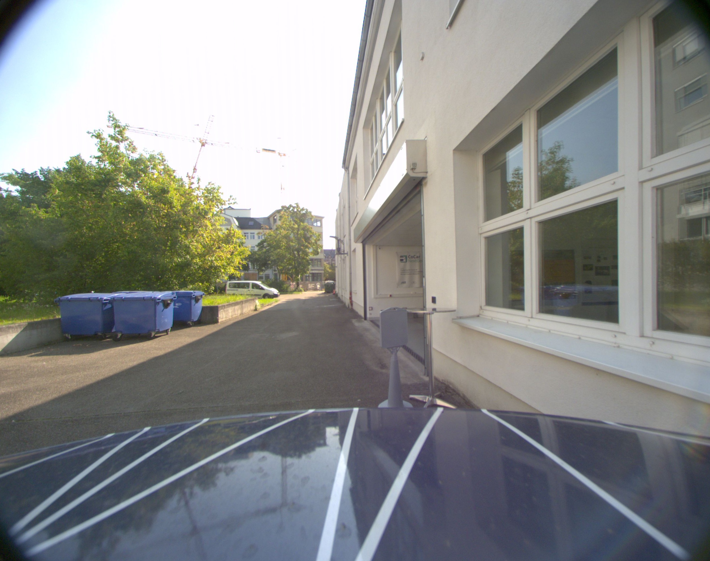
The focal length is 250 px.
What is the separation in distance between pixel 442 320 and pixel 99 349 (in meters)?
8.92

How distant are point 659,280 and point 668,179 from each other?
0.57m

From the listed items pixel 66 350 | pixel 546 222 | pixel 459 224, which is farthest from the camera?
pixel 66 350

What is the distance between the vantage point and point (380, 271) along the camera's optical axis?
1027cm

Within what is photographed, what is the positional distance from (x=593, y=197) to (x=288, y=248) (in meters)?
37.0

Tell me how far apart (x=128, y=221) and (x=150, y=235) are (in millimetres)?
821

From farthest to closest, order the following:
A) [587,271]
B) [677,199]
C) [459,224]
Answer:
[587,271]
[459,224]
[677,199]

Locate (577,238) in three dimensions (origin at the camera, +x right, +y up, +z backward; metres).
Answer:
(3.70, 0.75, -4.18)

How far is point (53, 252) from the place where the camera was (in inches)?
414

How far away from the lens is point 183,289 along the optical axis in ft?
42.3

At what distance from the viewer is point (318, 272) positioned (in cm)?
7283

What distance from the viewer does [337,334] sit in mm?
8356

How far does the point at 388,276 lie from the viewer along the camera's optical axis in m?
10.3

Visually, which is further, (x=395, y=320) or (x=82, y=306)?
(x=395, y=320)

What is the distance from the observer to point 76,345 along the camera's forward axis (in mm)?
7186

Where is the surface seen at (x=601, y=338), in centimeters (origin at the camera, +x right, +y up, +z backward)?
(406, -91, -413)

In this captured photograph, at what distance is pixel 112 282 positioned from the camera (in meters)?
10.3

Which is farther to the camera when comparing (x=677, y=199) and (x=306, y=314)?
(x=306, y=314)

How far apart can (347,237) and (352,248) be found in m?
1.90

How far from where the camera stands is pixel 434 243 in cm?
360

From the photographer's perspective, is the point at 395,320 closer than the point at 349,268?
Yes

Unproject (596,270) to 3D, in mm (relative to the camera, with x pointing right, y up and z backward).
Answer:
(4057, 219, -4211)

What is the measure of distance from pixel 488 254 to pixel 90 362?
27.2 ft
